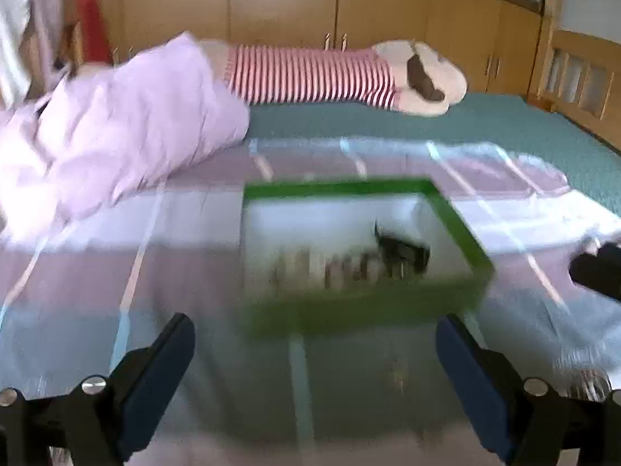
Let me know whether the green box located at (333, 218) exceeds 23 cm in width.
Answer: Yes.
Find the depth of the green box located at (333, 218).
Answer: 49.5 cm.
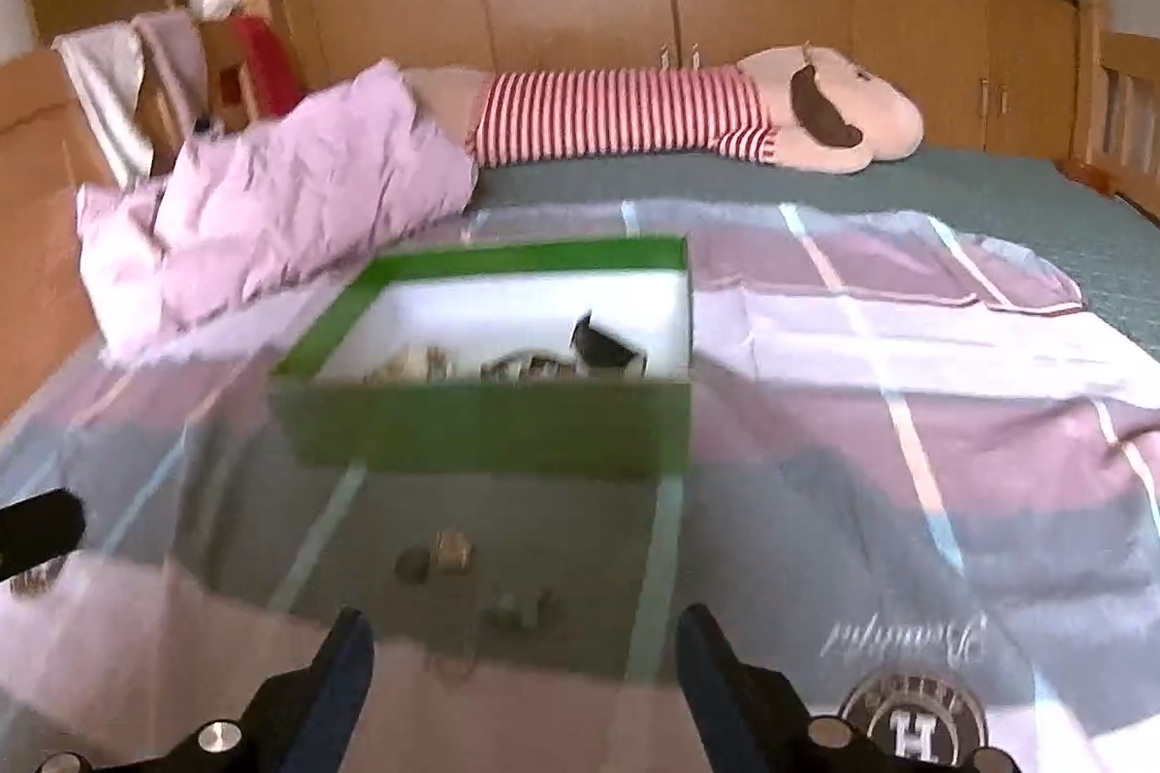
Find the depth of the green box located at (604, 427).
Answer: 32.9 cm.
